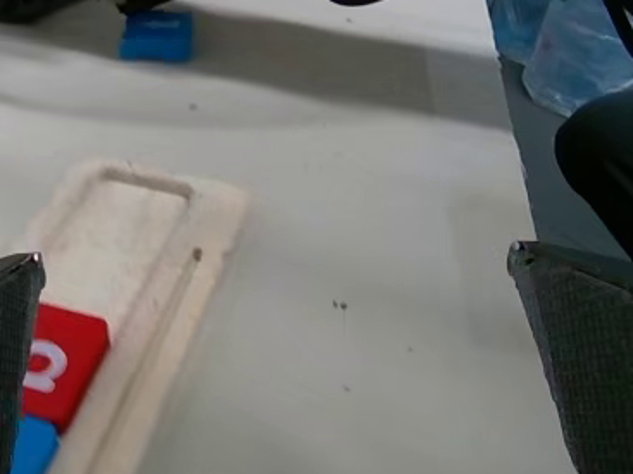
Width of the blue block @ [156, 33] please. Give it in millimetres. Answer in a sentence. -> I'd put it at 30 millimetres.
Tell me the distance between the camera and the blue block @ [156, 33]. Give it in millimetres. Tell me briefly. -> Maybe 292 millimetres.
